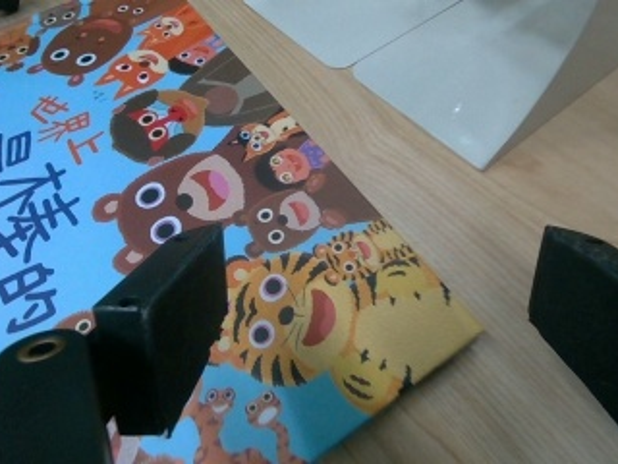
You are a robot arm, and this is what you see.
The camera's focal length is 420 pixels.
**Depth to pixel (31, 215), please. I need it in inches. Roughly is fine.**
Approximately 6 in.

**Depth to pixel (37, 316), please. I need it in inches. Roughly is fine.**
Approximately 6 in.

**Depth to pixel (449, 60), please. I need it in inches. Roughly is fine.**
Approximately 8 in.

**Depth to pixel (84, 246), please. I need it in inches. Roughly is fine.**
Approximately 6 in.

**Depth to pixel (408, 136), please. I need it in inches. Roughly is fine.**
Approximately 7 in.

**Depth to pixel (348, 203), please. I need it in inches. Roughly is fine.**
Approximately 6 in.

